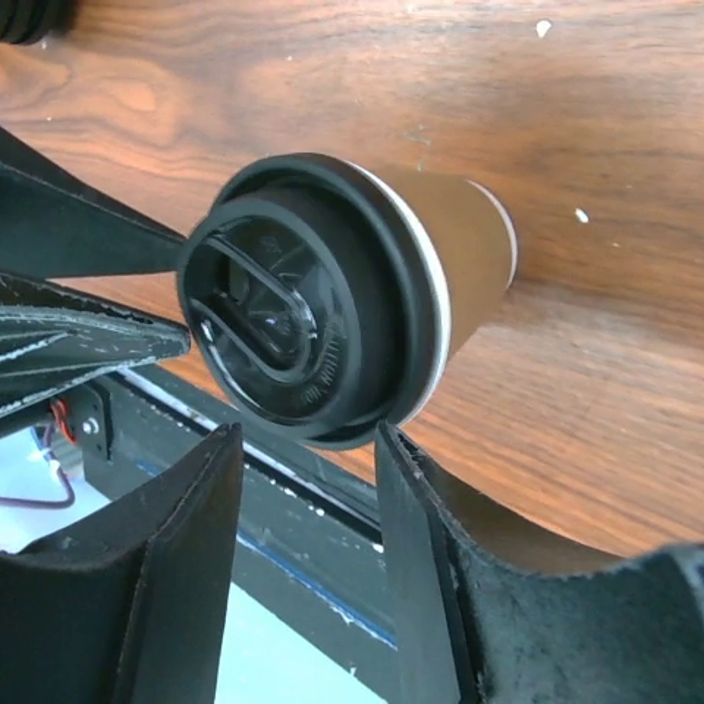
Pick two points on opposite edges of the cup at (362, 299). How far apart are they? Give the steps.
Physical span ≈ 8.4 cm
Endpoints: (218, 195), (447, 360)
Apparent span = √((447 - 218)² + (360 - 195)²) = 282 px
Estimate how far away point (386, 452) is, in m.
0.120
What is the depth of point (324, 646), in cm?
38.1
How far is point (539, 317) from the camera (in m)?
0.227
